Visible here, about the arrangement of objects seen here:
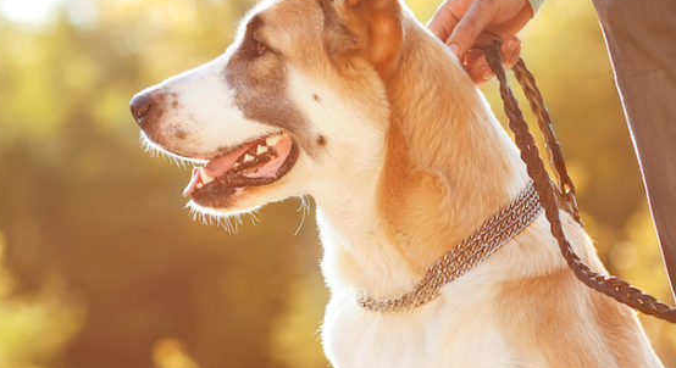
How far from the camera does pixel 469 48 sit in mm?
2814

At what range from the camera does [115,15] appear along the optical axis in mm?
30128

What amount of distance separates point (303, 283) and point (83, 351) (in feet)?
38.0

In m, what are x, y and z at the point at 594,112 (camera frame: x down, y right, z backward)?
(-1.39, 5.00, -23.06)

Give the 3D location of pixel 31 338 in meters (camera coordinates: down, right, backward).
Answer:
(3.27, -6.52, -25.95)

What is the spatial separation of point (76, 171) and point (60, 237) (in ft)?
5.91

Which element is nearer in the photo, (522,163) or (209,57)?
(522,163)

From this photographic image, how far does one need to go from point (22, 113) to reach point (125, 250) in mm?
5279

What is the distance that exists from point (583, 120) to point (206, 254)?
1256cm

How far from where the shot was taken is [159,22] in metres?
25.4

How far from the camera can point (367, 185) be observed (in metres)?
2.95

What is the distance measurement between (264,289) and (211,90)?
27.5m

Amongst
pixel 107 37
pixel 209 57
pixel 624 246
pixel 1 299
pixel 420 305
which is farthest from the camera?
pixel 107 37

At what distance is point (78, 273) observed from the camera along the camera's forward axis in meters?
32.1

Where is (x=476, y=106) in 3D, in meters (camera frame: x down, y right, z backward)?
(-0.19, 0.34, -2.91)

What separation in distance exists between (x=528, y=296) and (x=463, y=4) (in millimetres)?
725

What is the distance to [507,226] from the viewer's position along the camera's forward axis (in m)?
2.80

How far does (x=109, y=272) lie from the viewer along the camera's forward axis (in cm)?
3188

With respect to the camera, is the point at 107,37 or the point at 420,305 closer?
the point at 420,305

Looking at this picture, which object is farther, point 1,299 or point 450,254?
point 1,299

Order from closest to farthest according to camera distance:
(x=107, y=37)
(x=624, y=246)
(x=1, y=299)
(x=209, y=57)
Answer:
(x=624, y=246) → (x=209, y=57) → (x=1, y=299) → (x=107, y=37)

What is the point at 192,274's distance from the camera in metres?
32.4

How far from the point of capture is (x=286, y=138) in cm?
311
